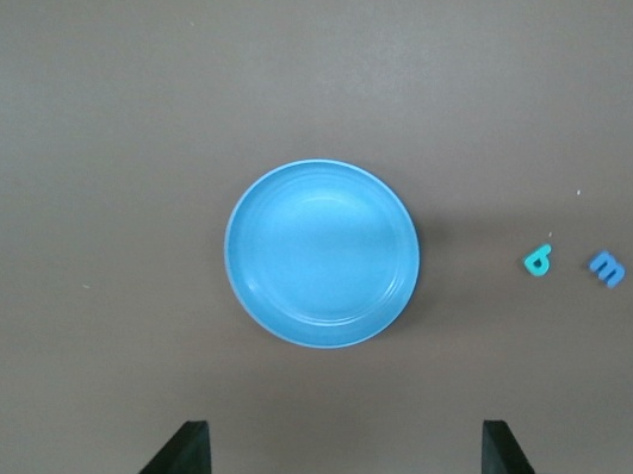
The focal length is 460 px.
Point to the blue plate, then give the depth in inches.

(323, 254), 19.1 in

